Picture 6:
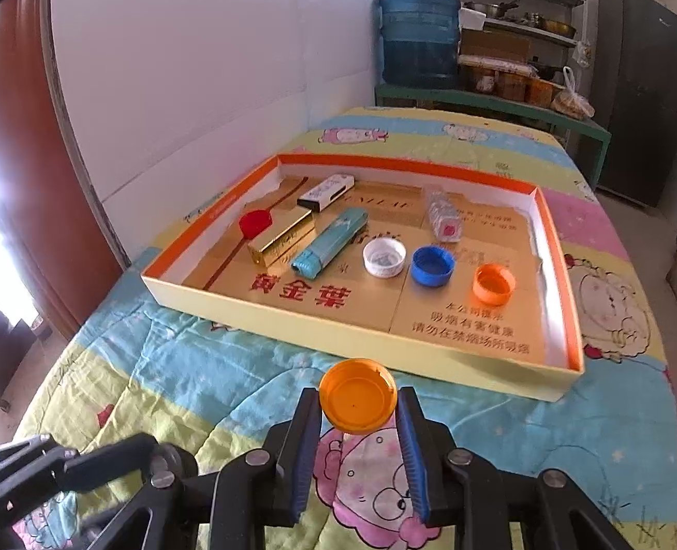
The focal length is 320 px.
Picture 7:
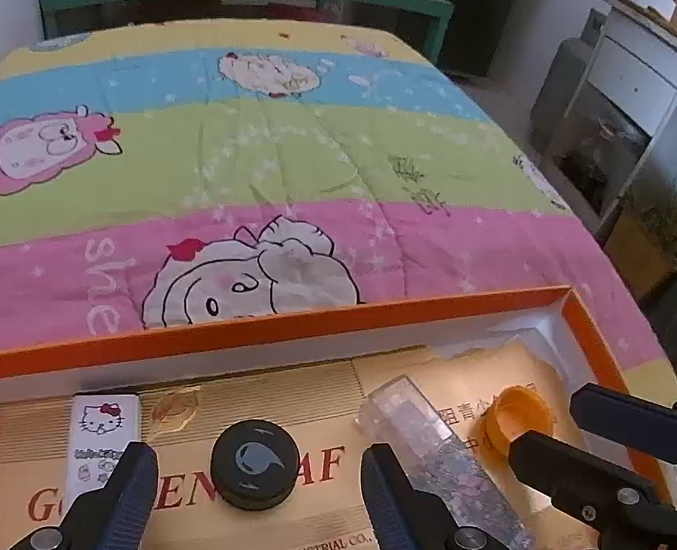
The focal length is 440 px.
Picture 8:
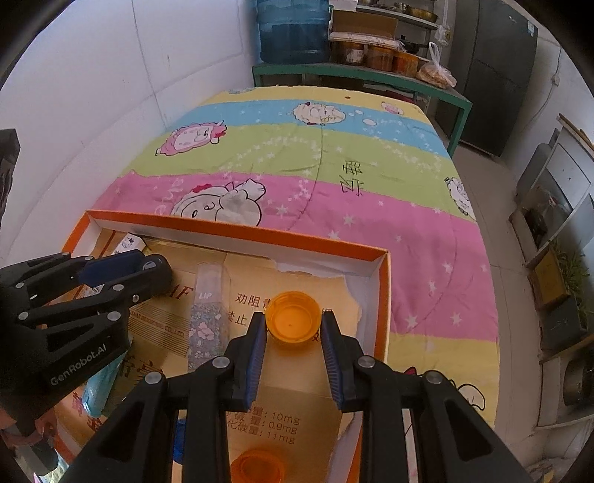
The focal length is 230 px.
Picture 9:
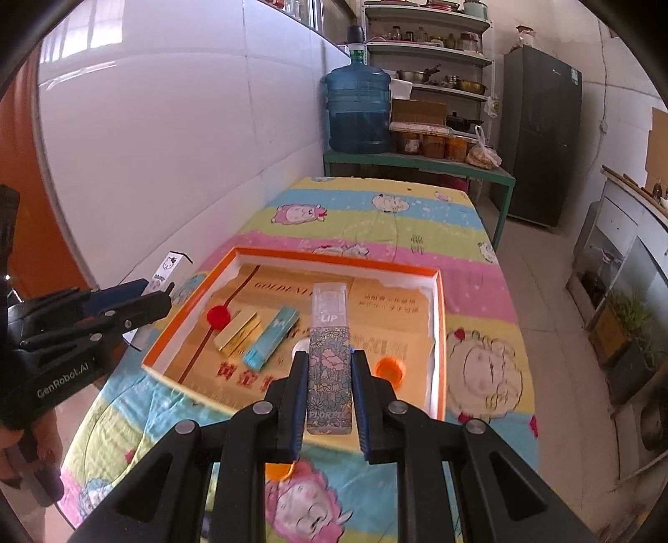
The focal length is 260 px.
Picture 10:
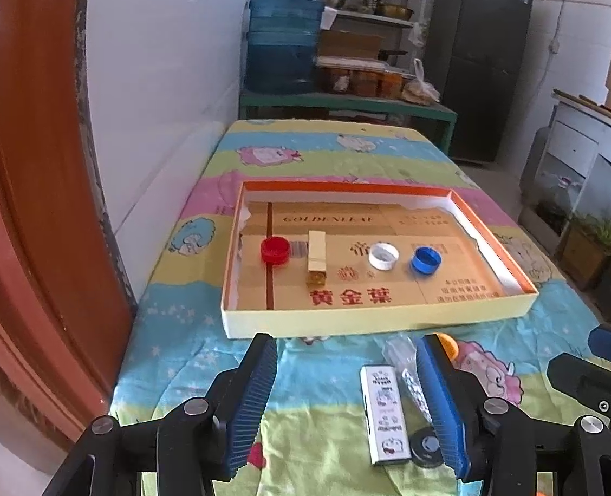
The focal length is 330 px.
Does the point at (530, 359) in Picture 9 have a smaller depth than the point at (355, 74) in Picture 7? no
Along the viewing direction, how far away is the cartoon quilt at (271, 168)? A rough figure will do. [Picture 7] about 26 centimeters
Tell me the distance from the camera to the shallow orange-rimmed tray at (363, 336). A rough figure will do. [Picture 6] about 16 centimeters
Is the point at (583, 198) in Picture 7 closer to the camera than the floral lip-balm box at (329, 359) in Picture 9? no
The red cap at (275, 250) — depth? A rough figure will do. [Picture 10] about 34 centimeters
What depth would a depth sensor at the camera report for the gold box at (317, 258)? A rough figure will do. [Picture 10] about 32 centimeters
